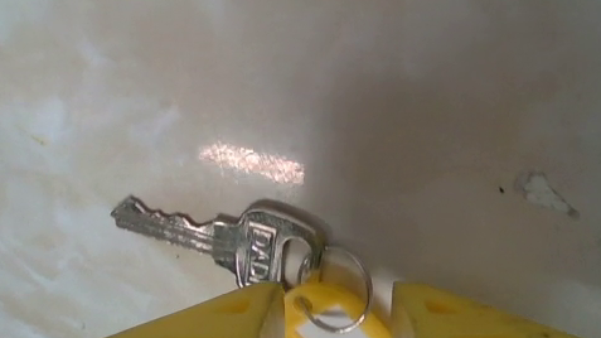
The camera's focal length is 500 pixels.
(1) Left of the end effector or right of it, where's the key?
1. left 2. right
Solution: 1
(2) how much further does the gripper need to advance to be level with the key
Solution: 0.02 metres
